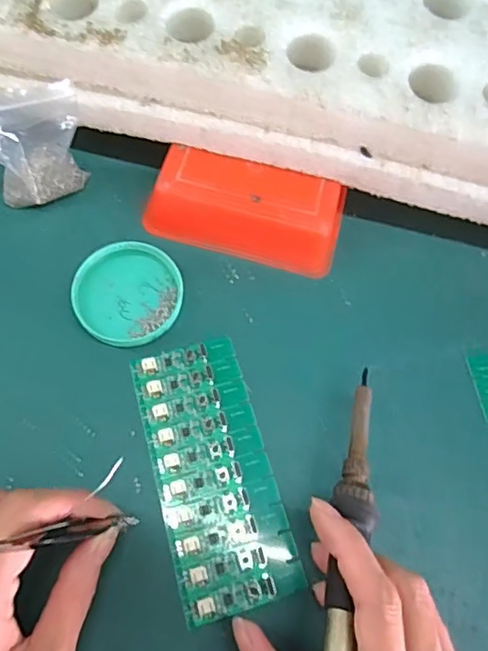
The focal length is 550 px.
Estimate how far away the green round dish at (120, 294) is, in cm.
34.8
